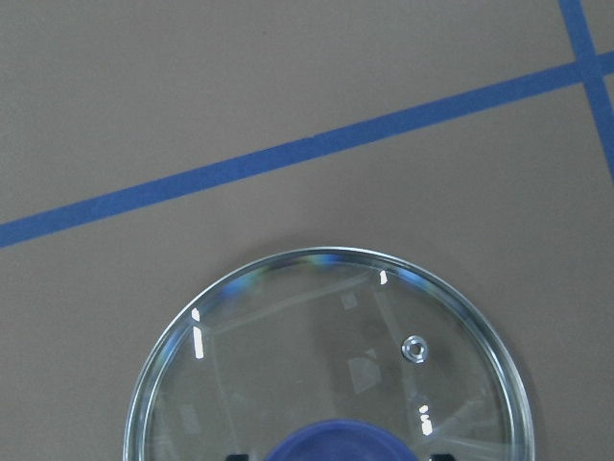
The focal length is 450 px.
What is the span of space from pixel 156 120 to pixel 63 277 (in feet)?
0.286

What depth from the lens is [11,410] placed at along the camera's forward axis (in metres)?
0.209

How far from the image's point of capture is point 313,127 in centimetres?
21.8

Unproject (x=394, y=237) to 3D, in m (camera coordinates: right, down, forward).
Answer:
(0.043, 0.003, 0.218)

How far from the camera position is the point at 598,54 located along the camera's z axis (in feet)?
0.733

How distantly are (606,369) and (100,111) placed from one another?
278 mm

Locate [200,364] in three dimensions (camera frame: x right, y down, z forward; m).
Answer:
(-0.052, 0.064, 0.216)

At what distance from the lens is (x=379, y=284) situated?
0.218m

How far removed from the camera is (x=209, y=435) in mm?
216

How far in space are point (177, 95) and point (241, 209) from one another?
6.4 cm

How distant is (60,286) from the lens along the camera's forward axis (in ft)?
0.695

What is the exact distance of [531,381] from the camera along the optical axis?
21.8cm

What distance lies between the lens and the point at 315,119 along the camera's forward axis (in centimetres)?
21.8

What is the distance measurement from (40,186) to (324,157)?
137 millimetres

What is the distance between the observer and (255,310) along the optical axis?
21.7 centimetres

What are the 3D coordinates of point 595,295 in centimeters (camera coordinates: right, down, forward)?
(14.3, 3.1, 22.0)

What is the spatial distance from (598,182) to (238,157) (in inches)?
7.04

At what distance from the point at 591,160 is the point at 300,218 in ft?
0.484
